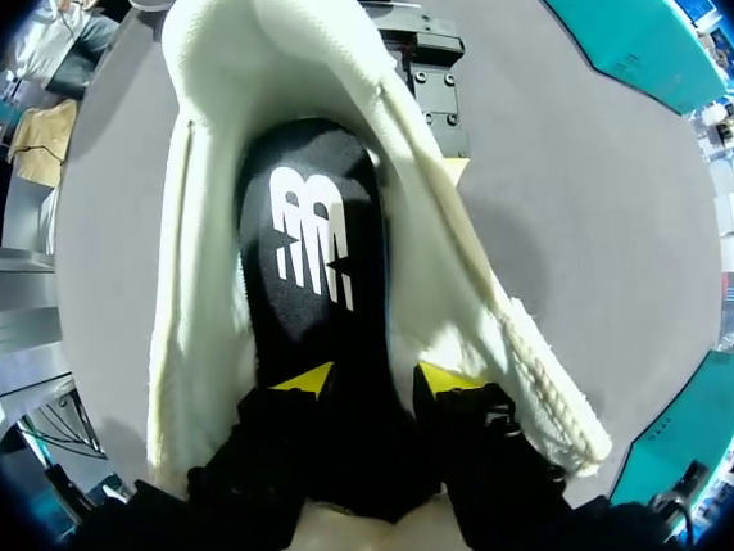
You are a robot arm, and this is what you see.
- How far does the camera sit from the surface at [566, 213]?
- Approx. 14.4 cm
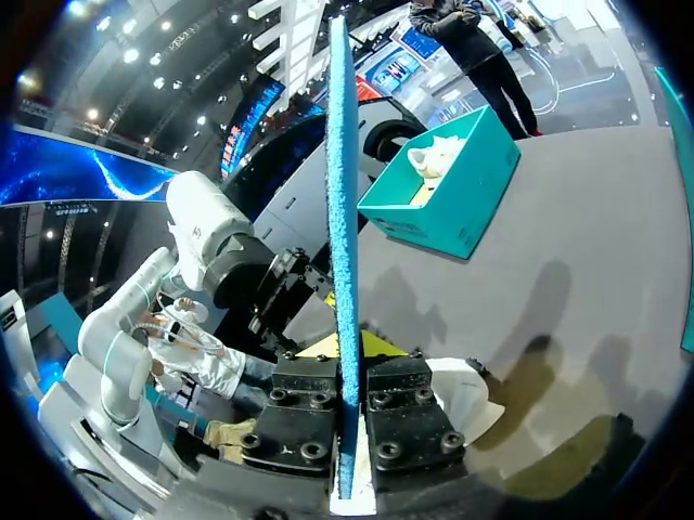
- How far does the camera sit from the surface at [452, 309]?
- Approx. 34.3 cm
